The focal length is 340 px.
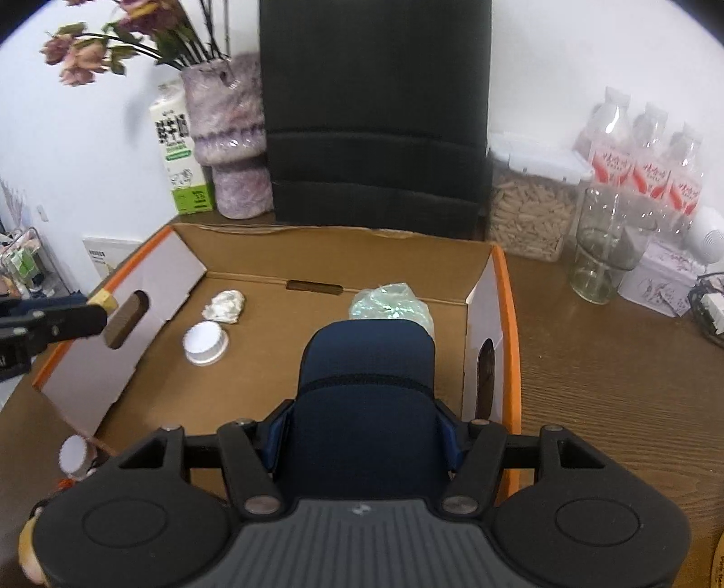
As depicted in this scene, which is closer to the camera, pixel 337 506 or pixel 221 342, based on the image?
pixel 337 506

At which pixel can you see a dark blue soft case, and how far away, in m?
(366, 388), 0.124 m

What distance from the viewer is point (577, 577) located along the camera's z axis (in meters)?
0.032

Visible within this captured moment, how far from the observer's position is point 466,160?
0.979ft

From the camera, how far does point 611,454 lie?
193 millimetres

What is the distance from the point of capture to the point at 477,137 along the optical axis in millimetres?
276

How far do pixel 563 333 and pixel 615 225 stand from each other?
148 mm

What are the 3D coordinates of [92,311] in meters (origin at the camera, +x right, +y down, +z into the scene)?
(-0.152, -0.009, 0.144)

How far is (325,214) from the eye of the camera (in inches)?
15.82

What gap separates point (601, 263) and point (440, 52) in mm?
269

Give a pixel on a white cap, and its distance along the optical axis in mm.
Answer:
[205, 342], 266 mm

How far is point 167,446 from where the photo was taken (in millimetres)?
75

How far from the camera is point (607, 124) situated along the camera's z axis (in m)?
0.259

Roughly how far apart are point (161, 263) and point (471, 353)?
307 mm

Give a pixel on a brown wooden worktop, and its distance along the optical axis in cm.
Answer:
[602, 388], 23.3 cm

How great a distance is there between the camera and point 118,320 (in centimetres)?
25.0

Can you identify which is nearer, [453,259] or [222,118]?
[453,259]

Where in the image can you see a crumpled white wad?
[224,306]

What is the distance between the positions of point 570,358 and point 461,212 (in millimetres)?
191

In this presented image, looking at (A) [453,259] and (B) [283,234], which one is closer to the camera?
(A) [453,259]

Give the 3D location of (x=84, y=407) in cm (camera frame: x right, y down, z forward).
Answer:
(-23.4, 6.8, 20.4)
